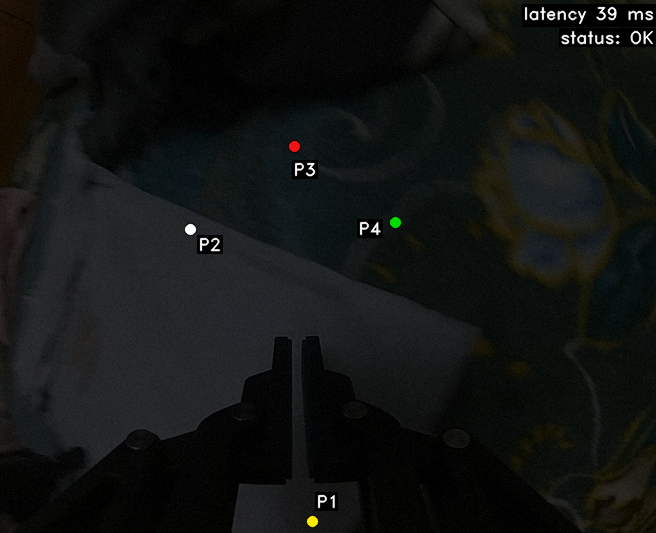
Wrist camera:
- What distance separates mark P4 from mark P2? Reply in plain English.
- Looks like 13.2 centimeters.
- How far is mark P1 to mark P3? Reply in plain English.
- They're about 20.5 centimeters apart.
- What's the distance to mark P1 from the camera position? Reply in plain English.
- Around 12.6 centimeters.
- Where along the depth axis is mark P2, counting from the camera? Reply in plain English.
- It's roughly 20.2 centimeters from the lens.
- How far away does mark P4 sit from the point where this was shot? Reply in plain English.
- Its depth is about 14.9 centimeters.
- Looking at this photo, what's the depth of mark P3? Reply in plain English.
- It's roughly 18.4 centimeters from the lens.
